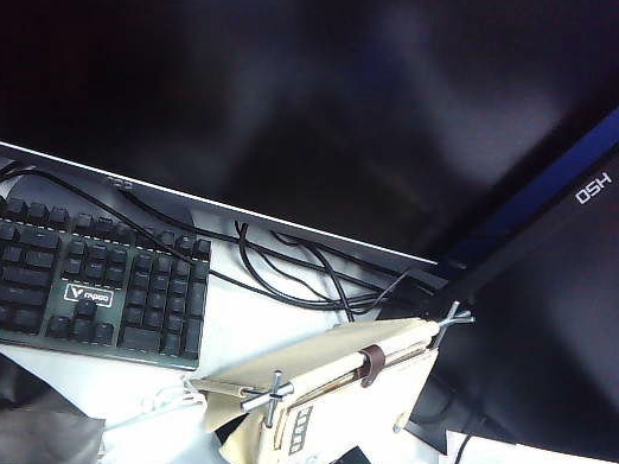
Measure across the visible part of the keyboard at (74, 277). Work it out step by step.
Real span: about 13.6 cm
Edges: (60, 350), (87, 214)
Span in the image = sqrt((87 - 60)^2 + (350 - 214)^2) = 139 px
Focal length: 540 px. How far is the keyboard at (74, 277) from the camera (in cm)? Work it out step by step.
Distance from the camera = focal length * real span / span in the image = 540 * 13.6 / 139 = 52.8 cm
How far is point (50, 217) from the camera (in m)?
0.52
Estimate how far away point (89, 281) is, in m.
0.51
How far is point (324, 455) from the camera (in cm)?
50.5
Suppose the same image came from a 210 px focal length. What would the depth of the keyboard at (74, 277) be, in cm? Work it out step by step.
Distance from the camera = focal length * real span / span in the image = 210 * 13.6 / 139 = 20.5 cm
